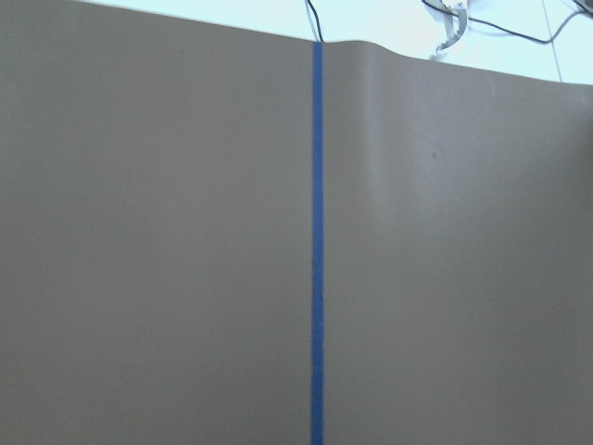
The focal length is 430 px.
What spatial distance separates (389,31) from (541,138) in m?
0.263

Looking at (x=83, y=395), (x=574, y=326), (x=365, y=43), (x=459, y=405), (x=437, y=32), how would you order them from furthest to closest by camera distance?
(x=437, y=32) → (x=365, y=43) → (x=574, y=326) → (x=459, y=405) → (x=83, y=395)

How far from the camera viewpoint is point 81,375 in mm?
302

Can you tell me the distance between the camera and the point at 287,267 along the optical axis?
1.171 ft

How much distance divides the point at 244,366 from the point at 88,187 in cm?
18.7

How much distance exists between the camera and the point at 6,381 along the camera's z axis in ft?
0.959

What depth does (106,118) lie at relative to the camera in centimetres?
36.4

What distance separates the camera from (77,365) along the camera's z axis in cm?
30.4

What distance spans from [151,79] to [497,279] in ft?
1.183

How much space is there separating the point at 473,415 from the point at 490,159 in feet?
0.795

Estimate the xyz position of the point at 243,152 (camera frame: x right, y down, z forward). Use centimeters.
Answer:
(-4.7, -6.4, 38.1)

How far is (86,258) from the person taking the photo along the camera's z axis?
0.327 metres

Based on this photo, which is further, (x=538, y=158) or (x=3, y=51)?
(x=538, y=158)

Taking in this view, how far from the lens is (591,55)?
673mm

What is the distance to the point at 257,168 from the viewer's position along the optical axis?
37.9 centimetres

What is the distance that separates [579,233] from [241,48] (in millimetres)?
381

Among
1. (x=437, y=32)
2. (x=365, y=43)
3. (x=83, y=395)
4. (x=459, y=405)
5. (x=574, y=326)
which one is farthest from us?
(x=437, y=32)

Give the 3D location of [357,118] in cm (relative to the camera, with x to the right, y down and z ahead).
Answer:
(5.8, -10.3, 41.6)

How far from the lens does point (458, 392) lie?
0.353m

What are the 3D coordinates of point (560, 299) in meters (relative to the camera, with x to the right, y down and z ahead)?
(0.246, 0.070, 0.401)

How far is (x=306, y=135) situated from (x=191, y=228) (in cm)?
13.6

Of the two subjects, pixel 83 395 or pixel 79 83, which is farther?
pixel 79 83

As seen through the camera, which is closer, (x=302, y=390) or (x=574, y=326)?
(x=302, y=390)
